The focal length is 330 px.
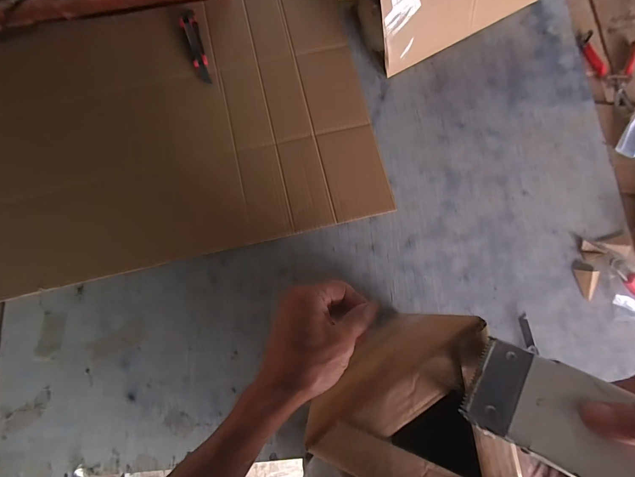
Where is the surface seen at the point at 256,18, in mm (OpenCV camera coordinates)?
(-135, -488, 747)

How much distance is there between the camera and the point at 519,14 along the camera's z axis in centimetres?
75.3

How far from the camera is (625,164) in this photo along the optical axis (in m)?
0.68

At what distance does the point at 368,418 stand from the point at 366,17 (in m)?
0.73

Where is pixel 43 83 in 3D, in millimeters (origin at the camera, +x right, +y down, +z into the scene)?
(-685, -388, 837)

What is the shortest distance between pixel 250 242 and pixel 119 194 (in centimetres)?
80.2

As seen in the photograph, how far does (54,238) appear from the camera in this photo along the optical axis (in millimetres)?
1029

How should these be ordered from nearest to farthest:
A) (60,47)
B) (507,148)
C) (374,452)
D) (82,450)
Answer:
(374,452)
(82,450)
(507,148)
(60,47)

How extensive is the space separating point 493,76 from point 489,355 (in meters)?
0.69

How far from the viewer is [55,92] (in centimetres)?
87.5

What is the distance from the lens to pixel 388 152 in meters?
0.69

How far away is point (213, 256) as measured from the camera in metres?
0.63

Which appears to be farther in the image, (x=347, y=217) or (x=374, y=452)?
(x=347, y=217)

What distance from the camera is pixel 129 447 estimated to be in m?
0.59

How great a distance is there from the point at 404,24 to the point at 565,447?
0.70 m

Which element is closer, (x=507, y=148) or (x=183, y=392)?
(x=183, y=392)

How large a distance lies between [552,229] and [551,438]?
0.55m

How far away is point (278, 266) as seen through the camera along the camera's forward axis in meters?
0.65

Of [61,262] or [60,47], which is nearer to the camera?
[60,47]

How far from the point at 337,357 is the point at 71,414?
58.7 cm

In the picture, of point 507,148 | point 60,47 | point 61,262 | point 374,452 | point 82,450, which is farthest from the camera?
point 61,262

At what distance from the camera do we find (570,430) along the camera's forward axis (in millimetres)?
221

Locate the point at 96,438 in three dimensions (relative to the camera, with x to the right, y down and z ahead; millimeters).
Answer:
(-389, 351, 581)
